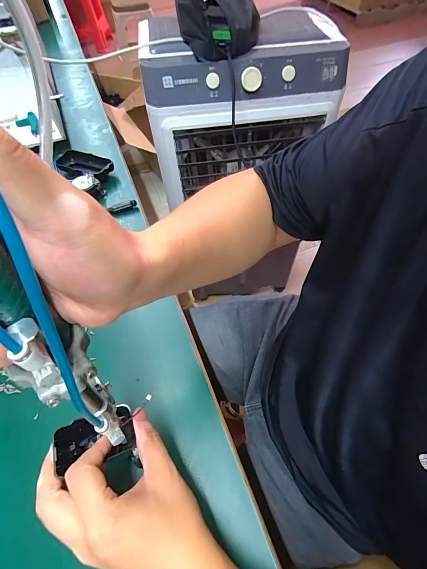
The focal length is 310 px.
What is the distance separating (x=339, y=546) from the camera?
43.0cm

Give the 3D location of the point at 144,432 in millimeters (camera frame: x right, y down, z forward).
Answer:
(-63, 137, 289)

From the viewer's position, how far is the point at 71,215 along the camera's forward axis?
13.4cm

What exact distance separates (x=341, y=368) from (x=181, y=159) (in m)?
0.573

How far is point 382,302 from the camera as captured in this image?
0.910 feet

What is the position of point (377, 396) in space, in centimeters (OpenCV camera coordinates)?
(16.3, 11.0, 29.8)

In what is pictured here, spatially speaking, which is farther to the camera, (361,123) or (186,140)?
(186,140)

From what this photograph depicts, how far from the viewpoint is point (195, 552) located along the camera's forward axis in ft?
0.765

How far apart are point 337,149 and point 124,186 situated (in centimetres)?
41.7

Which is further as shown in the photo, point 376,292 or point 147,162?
point 147,162

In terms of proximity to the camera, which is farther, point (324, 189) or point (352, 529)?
point (352, 529)

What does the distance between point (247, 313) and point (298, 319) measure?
179 millimetres

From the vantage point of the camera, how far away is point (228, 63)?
56.4cm

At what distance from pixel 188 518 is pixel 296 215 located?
29.2 cm

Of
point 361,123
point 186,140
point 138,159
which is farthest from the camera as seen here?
point 138,159

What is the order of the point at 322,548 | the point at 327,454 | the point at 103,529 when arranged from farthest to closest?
the point at 322,548
the point at 327,454
the point at 103,529

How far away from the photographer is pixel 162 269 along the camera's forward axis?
0.199 m

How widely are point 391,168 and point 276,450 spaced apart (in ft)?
1.366

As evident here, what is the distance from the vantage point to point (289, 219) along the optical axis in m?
0.330

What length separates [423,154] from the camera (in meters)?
0.222

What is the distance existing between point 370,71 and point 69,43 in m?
2.203

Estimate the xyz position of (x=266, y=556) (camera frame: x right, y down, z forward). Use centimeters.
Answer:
(5.0, 25.3, 28.7)

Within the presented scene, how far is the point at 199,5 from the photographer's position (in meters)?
0.534
